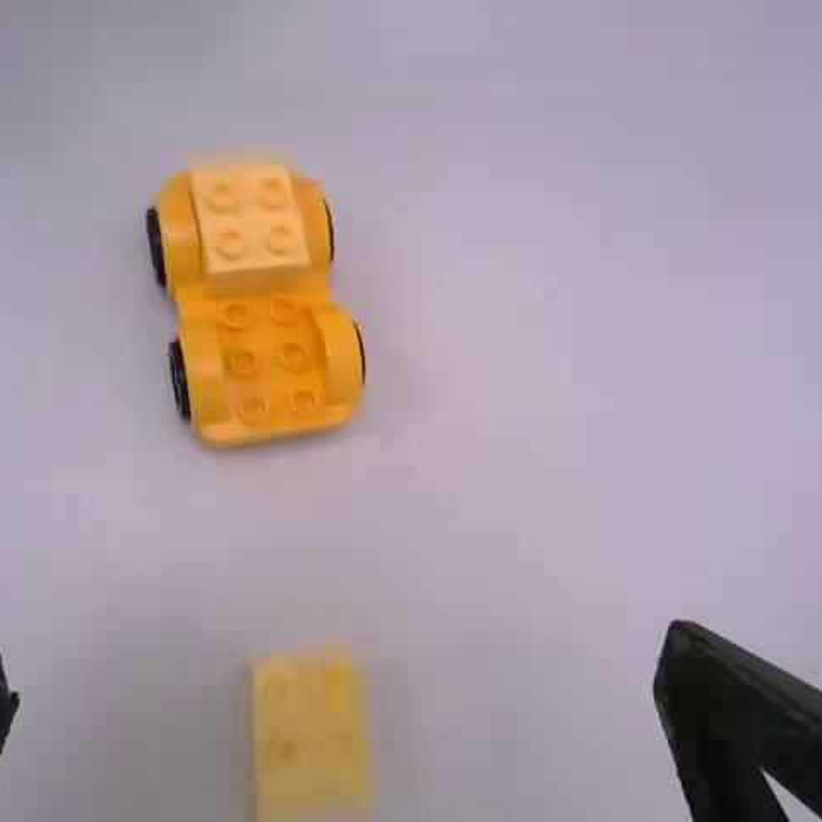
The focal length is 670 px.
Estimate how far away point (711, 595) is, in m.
0.248
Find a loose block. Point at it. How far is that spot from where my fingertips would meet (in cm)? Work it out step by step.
Where the fingertips would meet: pixel (332, 665), depth ≈ 9.5 cm
Loose block: pixel (310, 738), depth ≈ 18.9 cm
Ahead = object depth - fingertip depth = 18.9 - 9.5 = 9.4 cm
Right of the fingertips ≈ -0.5 cm
Down from the fingertips ≈ 5.6 cm
Distance = √(ahead² + right² + down²) = √(9.4² + (-0.5)² + 5.6²) = 11.0 cm
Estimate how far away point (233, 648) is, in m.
0.211
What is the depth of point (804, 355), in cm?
28.6
